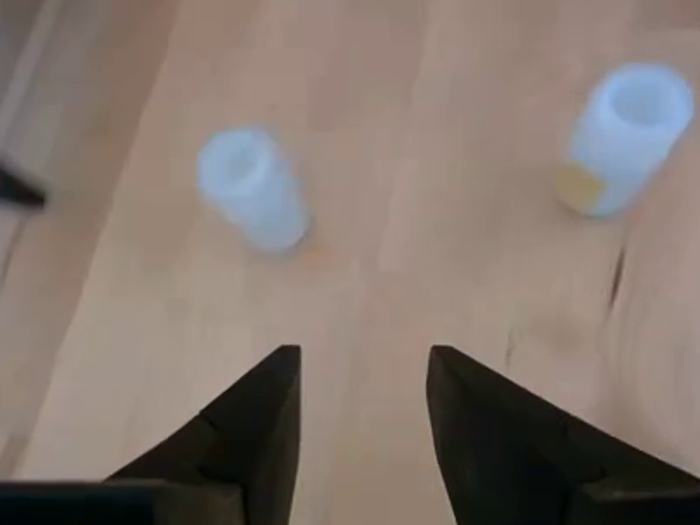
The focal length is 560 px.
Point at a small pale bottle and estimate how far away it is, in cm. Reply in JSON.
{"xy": [640, 111], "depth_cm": 18.7}
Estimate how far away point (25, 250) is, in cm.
28.9
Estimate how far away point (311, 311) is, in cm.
25.1
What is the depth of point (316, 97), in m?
0.281
